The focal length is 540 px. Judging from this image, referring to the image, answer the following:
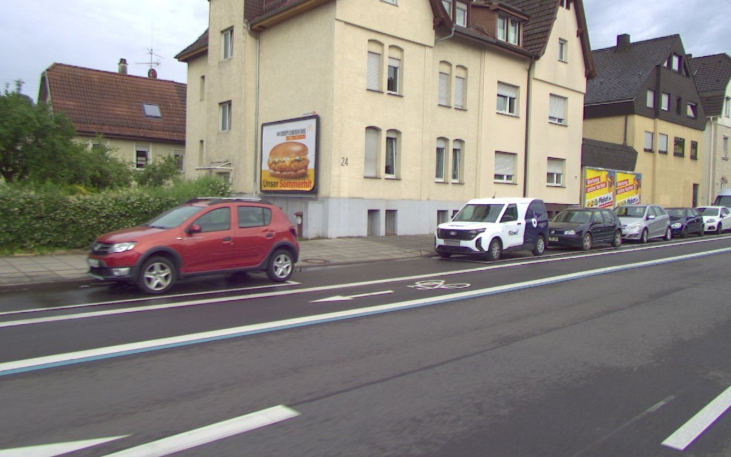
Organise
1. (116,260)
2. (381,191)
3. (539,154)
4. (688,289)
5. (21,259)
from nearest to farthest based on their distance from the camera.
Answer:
(116,260) → (688,289) → (21,259) → (381,191) → (539,154)

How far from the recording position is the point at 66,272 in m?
10.3

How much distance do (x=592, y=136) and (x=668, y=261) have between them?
18.7 m

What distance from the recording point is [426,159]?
22345 millimetres

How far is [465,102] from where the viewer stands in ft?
80.4

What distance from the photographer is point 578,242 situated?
19.2 metres

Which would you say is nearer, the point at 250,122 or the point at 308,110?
the point at 308,110

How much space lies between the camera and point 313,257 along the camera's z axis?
14.8m

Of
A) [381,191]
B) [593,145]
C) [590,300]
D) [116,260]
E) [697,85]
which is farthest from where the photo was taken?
[697,85]

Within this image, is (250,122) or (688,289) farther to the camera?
(250,122)

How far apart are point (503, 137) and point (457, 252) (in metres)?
12.5

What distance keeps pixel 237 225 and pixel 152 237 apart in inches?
66.2

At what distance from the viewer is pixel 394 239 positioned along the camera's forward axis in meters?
19.8

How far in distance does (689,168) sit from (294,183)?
3390 centimetres

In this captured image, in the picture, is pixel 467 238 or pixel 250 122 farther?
pixel 250 122

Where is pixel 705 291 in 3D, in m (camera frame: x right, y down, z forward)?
(5.94, 1.04, 10.26)

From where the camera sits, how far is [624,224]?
23.3 metres

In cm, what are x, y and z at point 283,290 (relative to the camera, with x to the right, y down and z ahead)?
(-149, 107, 973)

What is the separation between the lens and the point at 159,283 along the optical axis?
881cm

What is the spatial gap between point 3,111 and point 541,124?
927 inches

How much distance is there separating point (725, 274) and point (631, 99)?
88.1 feet

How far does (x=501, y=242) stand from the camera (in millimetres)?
15661

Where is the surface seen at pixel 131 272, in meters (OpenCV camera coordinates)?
(-3.78, 0.69, 8.48)
